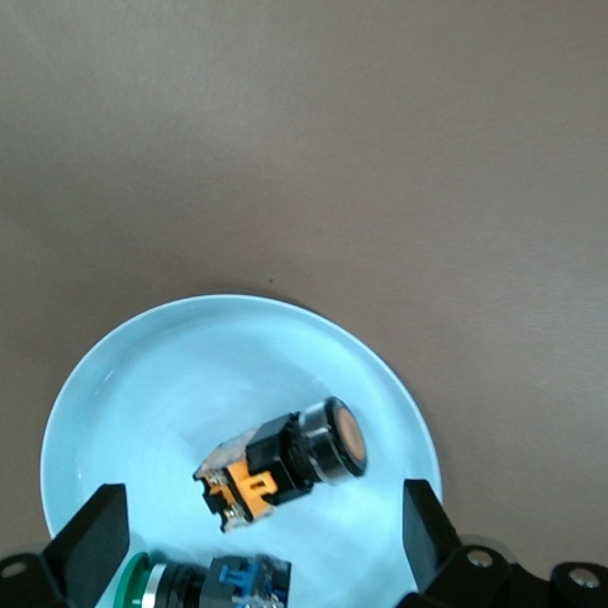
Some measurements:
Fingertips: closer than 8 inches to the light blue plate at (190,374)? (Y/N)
Y
